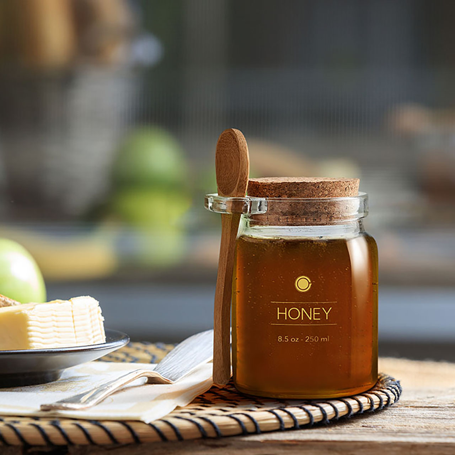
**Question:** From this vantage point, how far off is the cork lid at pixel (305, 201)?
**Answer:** About 50 centimeters

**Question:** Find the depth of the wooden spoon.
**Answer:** About 52 centimeters

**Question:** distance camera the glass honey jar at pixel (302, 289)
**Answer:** About 49 centimeters

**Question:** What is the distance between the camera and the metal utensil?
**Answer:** About 52 centimeters

